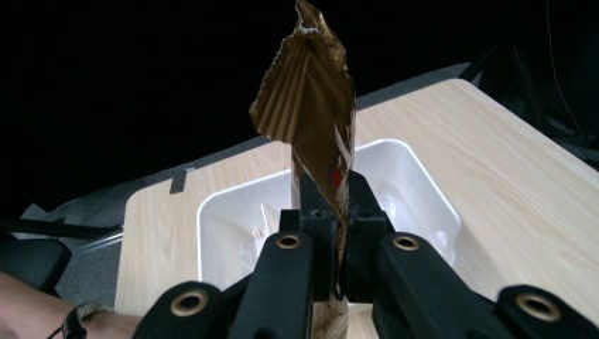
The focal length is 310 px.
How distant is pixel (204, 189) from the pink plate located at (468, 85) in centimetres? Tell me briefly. I don't see a pink plate.
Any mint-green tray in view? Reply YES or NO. NO.
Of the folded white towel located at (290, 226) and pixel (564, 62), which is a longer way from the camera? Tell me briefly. This image doesn't seem to have a folded white towel in it.
